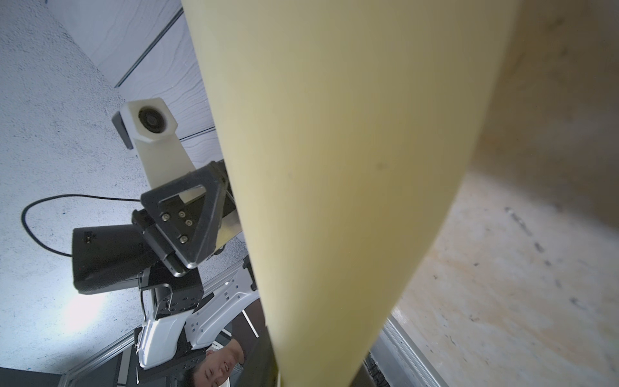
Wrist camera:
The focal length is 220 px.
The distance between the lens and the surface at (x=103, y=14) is 37.7 cm.
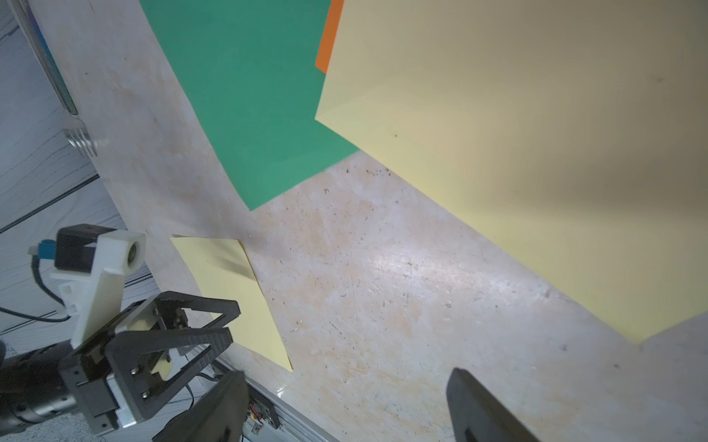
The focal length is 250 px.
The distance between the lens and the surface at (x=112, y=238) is 19.2 cm.
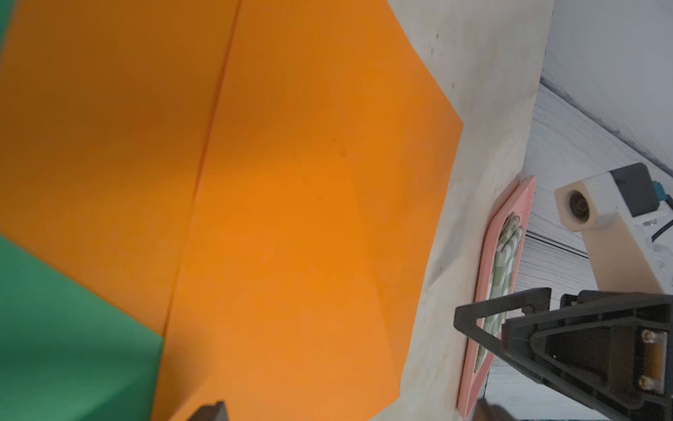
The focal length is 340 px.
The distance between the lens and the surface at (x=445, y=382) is 39.6 cm.
